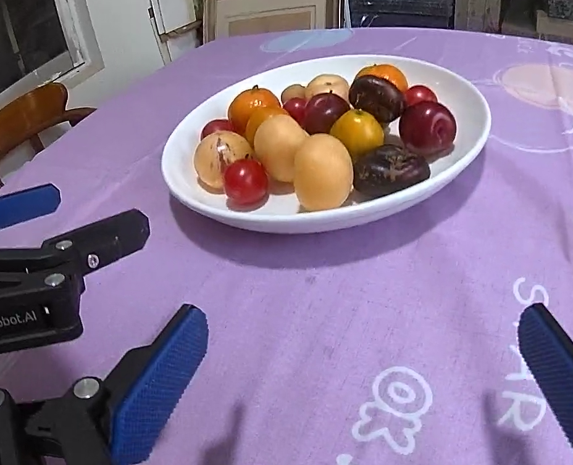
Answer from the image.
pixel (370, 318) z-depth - 7.3 inches.
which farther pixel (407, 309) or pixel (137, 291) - Pixel (137, 291).
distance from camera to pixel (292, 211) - 9.6 inches.
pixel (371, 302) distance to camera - 7.5 inches.
